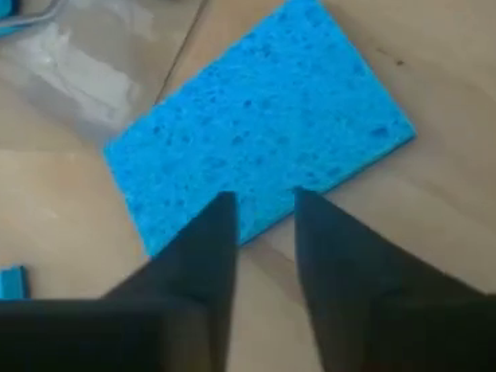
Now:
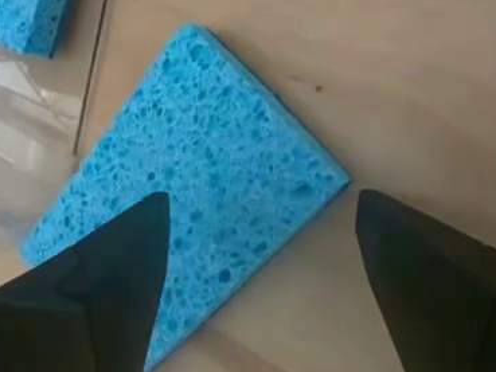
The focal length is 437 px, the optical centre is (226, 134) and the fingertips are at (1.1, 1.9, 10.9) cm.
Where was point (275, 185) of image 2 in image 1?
[358, 125]
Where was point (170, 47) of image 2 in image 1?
[288, 4]
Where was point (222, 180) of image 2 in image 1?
[312, 115]
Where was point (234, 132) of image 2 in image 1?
[331, 79]
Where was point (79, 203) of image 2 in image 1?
[173, 117]
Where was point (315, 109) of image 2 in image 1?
[394, 77]
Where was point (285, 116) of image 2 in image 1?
[376, 74]
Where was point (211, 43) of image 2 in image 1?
[324, 7]
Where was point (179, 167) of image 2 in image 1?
[275, 99]
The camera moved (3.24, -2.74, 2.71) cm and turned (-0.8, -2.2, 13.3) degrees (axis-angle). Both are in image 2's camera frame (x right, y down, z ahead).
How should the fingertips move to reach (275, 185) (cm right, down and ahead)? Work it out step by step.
Match in image 1: (358, 125)
Lens distortion: small
Corrected for the turn = (358, 125) rotated by (0.8, 2.2, -13.3) degrees = (370, 86)
Shift in y = 86 - 185 = -99 px
Pixels from centre = 86 - 134 = -48 px
Depth = (focal length * move down - pixels from centre * move ahead) / shift = (437 * (-2.74) - (-48) * 2.71) / (-99) = (-1197.38 - (-130.08)) / (-99) = -1067.3 / (-99) = 10.8 cm
Right of the camera = (x - centre x) * depth / focal length = (275 - 226) * 10.8 / 437 = 1.2 cm
Down from the camera = (y - centre y) * depth / focal length = (185 - 134) * 10.8 / 437 = 1.3 cm
Offset = (right, down, depth) - fingertips = (1.2, 1.3, 10.8) - (1.1, 1.9, 10.9) = (0.1, -0.6, -0.1) cm
Between the fingers? yes
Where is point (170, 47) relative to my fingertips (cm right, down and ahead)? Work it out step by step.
Match in image 1: (288, 4)
Lens distortion: small
Corrected for the turn = (288, 4) rotated by (0.8, 2.2, -13.3) degrees = (273, -16)
Shift in x = 273 - 170 = 103 px
Pixels from centre = 273 - 226 = 47 px
Depth = (focal length * move right - pixels from centre * move ahead) / shift = (437 * 3.24 - 47 * 2.71) / 103 = (1415.88 - 127.37) / 103 = 1288.51 / 103 = 12.5 cm
Right of the camera = (x - centre x) * depth / focal length = (170 - 226) * 12.5 / 437 = -1.6 cm
Down from the camera = (y - centre y) * depth / focal length = (47 - 134) * 12.5 / 437 = -2.5 cm
Offset = (right, down, depth) - fingertips = (-1.6, -2.5, 12.5) - (1.1, 1.9, 10.9) = (-2.7, -4.4, 1.6) cm
Between the fingers? no
